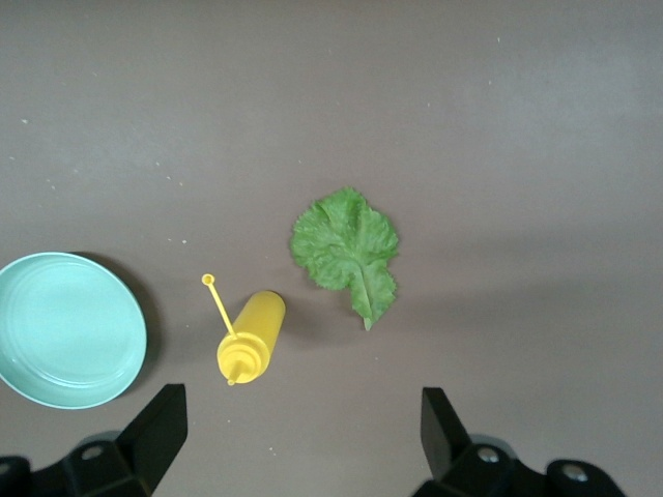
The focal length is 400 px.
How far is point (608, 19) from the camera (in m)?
0.44
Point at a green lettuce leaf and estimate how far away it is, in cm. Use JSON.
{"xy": [344, 242], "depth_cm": 47.5}
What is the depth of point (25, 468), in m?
0.11
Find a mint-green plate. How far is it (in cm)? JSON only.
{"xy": [73, 323], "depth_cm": 49.6}
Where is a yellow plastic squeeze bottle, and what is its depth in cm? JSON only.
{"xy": [244, 351], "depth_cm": 35.0}
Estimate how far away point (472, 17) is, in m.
0.44
